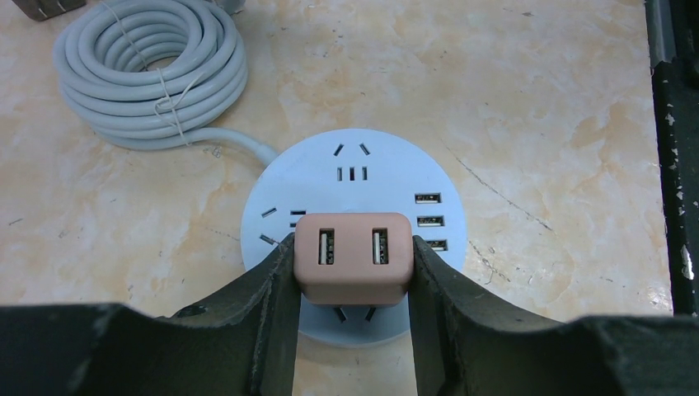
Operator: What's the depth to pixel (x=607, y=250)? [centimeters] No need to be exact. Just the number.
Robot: 19
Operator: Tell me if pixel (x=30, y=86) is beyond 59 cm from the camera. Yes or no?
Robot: no
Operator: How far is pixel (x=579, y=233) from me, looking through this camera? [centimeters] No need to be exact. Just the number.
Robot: 20
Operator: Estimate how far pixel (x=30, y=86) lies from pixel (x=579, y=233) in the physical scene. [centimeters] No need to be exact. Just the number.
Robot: 37
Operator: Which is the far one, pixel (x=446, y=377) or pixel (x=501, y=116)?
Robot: pixel (x=501, y=116)
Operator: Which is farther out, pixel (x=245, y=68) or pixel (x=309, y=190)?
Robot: pixel (x=245, y=68)
